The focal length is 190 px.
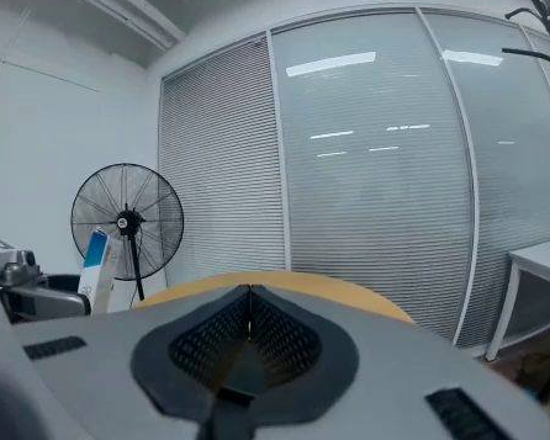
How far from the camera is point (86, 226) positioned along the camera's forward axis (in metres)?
0.855

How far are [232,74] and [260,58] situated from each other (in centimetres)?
24.2

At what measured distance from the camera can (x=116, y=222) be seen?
968 millimetres

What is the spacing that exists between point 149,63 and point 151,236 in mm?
1881

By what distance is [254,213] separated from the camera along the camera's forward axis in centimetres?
118.0

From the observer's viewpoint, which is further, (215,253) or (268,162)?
(215,253)

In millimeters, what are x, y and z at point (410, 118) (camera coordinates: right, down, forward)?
(767, -533, 837)

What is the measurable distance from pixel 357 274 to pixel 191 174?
1.311 m

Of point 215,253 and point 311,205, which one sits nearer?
point 311,205

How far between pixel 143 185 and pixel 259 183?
0.777 meters

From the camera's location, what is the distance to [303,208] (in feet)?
3.540

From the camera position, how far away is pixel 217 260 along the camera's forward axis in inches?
51.50

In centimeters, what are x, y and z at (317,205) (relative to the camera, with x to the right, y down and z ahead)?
(24.3, -8.2, 105.5)

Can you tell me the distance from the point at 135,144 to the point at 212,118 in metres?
0.832

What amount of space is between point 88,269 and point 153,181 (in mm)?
1143

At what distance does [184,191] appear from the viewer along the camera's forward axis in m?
1.336

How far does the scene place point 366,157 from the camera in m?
0.942

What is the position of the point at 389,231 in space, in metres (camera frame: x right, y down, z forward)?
(0.623, 0.071, 0.957)

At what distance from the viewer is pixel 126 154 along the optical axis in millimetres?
1261

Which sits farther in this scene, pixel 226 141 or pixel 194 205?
pixel 194 205

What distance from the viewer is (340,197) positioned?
1012 millimetres
